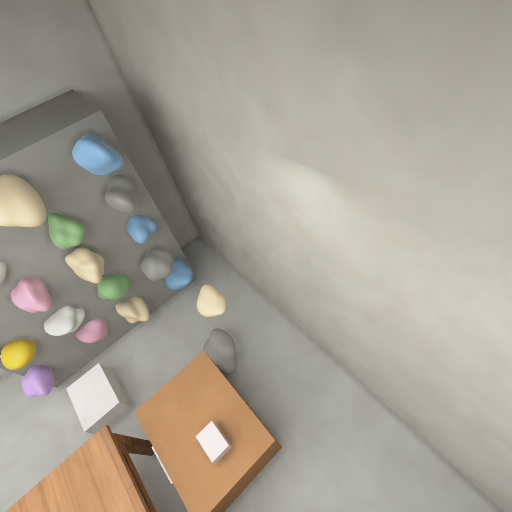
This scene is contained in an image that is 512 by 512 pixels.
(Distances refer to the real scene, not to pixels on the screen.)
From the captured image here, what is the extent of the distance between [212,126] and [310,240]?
85.0cm

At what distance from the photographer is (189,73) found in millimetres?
1522

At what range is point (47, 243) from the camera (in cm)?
205.7

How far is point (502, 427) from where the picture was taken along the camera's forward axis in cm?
135.7

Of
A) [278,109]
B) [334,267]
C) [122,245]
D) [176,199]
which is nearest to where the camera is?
[278,109]

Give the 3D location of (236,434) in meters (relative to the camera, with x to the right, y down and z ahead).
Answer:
(-0.126, 1.152, 1.921)

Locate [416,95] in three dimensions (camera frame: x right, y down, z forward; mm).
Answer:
(406, -406, 753)

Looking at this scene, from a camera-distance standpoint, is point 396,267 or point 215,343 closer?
point 396,267

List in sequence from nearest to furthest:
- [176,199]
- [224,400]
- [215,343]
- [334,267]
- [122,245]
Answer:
[334,267] → [224,400] → [122,245] → [215,343] → [176,199]

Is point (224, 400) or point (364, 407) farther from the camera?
point (364, 407)

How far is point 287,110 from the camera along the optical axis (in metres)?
1.143

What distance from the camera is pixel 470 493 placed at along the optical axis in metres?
1.994

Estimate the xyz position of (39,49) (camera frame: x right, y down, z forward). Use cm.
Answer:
(-136.8, -130.5, 188.1)

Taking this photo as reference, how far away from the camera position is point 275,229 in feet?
6.242

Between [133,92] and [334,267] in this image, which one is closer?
[334,267]

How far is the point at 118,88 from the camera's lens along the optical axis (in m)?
2.288

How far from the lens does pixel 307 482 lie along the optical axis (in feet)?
7.078

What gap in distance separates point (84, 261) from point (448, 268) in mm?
2202

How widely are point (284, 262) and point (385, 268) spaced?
3.016 ft

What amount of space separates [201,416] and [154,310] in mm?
1469

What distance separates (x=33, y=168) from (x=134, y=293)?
4.642 ft

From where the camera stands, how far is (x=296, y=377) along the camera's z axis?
8.504ft

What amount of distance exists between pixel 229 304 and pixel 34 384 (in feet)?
5.823
